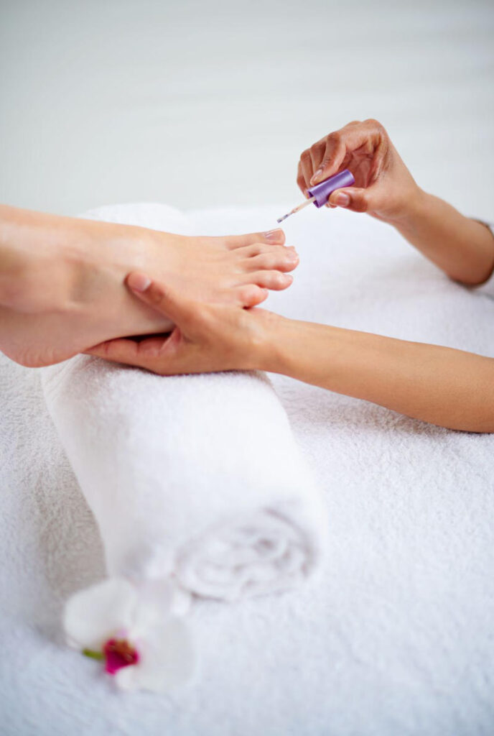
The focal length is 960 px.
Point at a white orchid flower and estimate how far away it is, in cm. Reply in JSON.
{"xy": [133, 632], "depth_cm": 57.6}
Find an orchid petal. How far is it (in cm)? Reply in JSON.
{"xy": [99, 612], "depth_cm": 57.6}
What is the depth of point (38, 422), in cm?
75.7
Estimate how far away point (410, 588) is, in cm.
62.5
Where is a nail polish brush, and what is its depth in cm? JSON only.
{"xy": [323, 191], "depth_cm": 78.0}
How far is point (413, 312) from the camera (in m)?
0.87
